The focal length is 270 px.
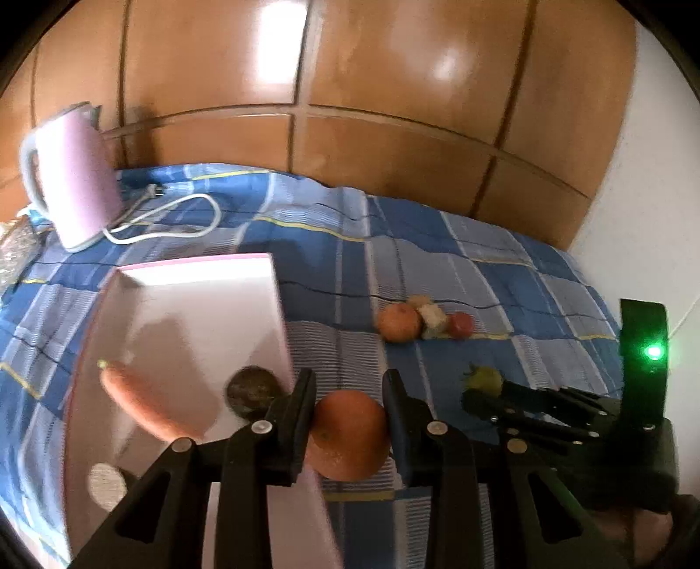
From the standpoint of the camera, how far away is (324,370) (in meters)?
0.217

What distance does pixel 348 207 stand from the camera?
40.5 cm

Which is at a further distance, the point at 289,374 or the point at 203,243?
the point at 203,243

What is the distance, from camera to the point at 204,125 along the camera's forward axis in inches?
14.03

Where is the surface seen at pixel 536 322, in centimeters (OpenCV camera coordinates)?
(26.7, 2.4, 31.2)

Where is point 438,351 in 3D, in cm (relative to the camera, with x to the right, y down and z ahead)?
(9.1, 4.7, 25.6)

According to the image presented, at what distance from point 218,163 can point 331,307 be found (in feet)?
1.209

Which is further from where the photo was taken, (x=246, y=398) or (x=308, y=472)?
(x=246, y=398)

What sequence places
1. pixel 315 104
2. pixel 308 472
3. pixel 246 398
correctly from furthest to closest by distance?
pixel 315 104, pixel 246 398, pixel 308 472

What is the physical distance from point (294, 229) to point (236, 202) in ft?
0.471

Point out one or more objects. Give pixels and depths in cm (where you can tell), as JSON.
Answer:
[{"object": "white cord", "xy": [176, 234]}, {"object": "pink kettle", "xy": [72, 180]}, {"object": "round slice", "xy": [105, 482]}, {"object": "carrot", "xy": [140, 401], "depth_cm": 13.8}, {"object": "pink tray", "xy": [193, 280], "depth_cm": 25.8}, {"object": "wooden panelled wall", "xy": [350, 88], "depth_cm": 34.1}]

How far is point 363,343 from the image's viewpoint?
247mm

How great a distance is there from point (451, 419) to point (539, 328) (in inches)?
8.57

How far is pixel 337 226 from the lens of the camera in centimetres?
37.0

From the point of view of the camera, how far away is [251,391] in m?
0.169

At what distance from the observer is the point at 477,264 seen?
1.252ft

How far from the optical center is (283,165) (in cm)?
43.9

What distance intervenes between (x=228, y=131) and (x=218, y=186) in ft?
0.350
